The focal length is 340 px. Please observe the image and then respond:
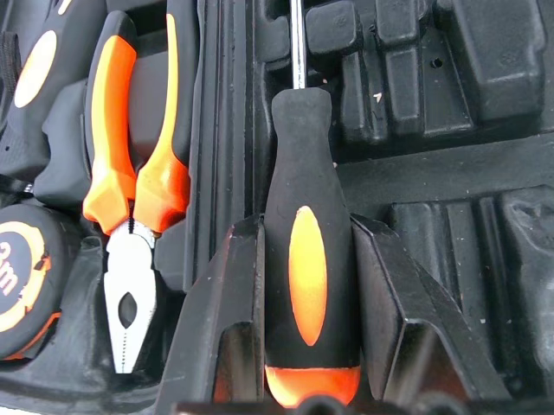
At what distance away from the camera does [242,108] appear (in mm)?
112

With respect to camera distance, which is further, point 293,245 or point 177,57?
point 177,57

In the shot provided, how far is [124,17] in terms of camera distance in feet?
0.494

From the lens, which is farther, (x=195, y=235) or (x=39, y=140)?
(x=39, y=140)

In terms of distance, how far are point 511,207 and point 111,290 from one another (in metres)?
0.126

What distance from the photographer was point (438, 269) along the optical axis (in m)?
0.092

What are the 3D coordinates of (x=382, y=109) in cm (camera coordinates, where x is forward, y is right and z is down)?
(10.6, 3.2, -3.2)

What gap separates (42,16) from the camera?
174 millimetres

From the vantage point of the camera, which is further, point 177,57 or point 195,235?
point 177,57

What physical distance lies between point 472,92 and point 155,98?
0.113 m

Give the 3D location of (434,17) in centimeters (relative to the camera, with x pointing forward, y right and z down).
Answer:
(10.6, 4.9, -6.1)

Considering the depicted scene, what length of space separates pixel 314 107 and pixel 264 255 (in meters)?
0.041

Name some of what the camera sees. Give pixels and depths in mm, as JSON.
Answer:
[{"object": "screwdriver", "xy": [308, 259], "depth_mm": 76}]

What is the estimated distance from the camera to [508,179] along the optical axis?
3.93 inches

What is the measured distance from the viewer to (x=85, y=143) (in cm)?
13.9

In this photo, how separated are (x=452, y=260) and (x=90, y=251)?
0.123 meters

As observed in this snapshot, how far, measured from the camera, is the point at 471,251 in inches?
3.53

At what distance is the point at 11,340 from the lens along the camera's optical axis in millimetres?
127
